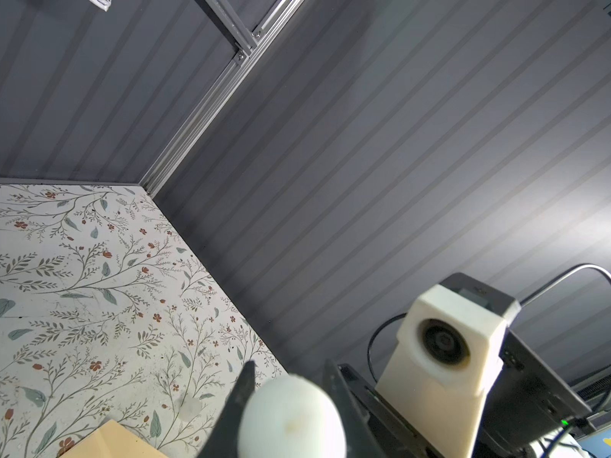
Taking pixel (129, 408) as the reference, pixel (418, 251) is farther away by 0.256 meters.
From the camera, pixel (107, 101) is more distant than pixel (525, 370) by 0.299 meters.
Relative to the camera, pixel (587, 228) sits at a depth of 0.537 meters.
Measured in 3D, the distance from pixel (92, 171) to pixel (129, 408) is 0.482 meters.
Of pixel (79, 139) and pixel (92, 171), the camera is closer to pixel (79, 139).
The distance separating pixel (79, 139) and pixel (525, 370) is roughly 0.702 meters.
